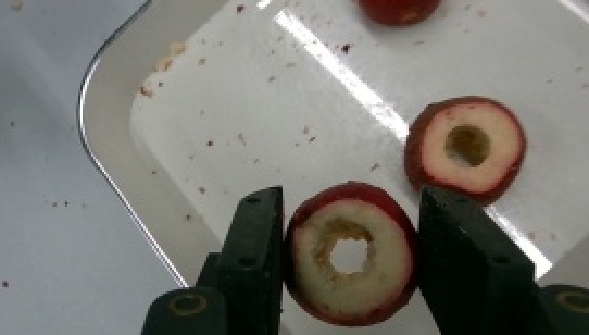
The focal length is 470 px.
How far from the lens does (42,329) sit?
163 millimetres

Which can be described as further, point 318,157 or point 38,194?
point 38,194

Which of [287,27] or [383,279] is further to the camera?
[287,27]

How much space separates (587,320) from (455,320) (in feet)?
0.070

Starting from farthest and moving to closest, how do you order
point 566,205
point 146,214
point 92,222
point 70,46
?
1. point 70,46
2. point 92,222
3. point 146,214
4. point 566,205

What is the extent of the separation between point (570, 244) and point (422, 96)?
5.9 cm

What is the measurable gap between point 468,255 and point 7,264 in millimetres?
167

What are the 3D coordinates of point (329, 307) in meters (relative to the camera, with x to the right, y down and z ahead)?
(0.006, 0.025, 0.081)

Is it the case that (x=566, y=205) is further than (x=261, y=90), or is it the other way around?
(x=261, y=90)

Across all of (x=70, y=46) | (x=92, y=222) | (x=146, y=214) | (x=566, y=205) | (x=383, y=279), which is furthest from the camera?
(x=70, y=46)

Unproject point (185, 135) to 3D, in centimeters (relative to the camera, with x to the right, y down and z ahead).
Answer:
(-3.7, -1.1, 16.2)

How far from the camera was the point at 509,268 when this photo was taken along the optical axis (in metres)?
0.064

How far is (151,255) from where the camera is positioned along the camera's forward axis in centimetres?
15.9

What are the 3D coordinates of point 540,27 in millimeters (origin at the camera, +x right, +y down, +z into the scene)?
(73, -42, 140)

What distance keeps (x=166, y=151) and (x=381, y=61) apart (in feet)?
0.254

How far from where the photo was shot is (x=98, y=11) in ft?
0.617

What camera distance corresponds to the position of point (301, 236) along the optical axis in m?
0.084

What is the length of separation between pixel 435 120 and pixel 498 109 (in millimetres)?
16

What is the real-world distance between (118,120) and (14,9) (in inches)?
3.19

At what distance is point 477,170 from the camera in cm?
11.6

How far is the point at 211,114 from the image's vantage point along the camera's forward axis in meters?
0.162

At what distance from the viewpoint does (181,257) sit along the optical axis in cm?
14.2

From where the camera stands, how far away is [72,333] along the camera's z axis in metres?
0.160
